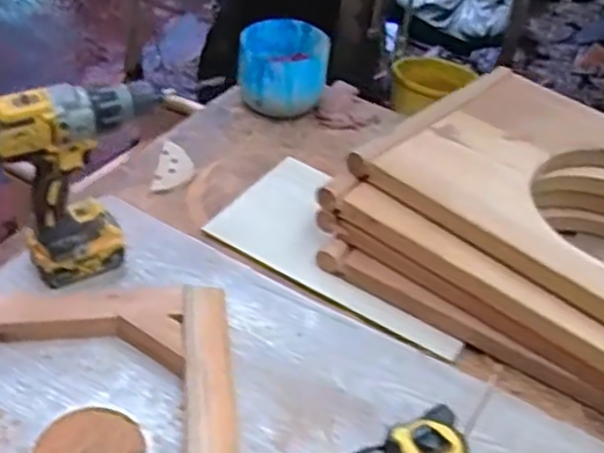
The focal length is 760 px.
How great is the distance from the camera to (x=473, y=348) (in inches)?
38.02

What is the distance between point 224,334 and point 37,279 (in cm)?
27.5

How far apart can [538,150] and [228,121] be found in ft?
1.831

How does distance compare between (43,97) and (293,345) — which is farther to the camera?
(293,345)

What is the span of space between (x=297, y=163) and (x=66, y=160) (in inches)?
17.17

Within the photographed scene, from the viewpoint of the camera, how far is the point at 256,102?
1.344 metres

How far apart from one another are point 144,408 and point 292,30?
0.831 m

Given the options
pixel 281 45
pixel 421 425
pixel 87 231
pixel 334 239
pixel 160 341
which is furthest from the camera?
pixel 281 45

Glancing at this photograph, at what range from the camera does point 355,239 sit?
1.044 m

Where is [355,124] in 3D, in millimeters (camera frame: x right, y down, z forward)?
(97, -187, 1387)

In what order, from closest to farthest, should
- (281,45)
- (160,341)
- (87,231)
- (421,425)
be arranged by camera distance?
(421,425) < (160,341) < (87,231) < (281,45)

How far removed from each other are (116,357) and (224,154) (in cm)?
46.7

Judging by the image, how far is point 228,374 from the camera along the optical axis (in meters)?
0.868

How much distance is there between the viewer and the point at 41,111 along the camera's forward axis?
2.748 ft

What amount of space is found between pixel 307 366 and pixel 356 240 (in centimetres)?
20.8

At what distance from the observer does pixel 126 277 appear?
3.287 ft

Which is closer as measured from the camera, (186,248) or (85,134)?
(85,134)

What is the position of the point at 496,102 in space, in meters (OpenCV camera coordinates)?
(0.306, -0.196, 1.207)

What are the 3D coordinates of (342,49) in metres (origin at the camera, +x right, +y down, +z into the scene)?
(0.138, -0.607, 2.589)

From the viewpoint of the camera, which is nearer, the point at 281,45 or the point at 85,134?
the point at 85,134

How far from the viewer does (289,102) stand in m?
1.337

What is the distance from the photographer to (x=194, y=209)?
1153 mm

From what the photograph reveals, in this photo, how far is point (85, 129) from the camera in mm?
879
